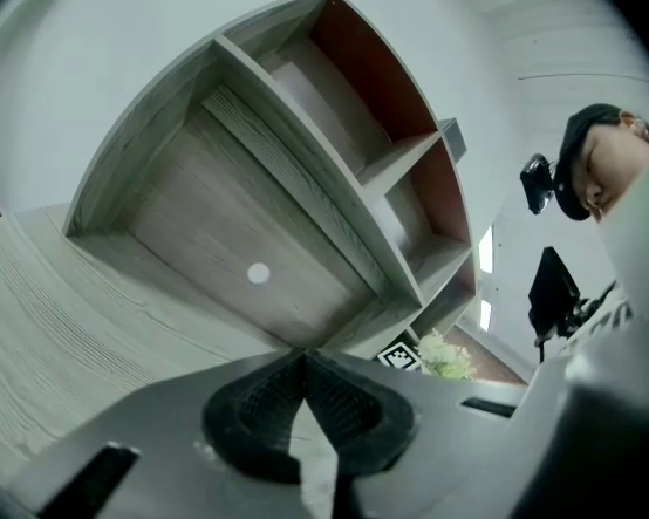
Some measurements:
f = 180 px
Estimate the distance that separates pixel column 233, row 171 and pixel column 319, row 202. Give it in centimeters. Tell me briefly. roughly 17.0 cm
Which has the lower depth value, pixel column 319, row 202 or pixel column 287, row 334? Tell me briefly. It's pixel column 319, row 202.
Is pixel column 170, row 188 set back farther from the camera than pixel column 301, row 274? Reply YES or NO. NO
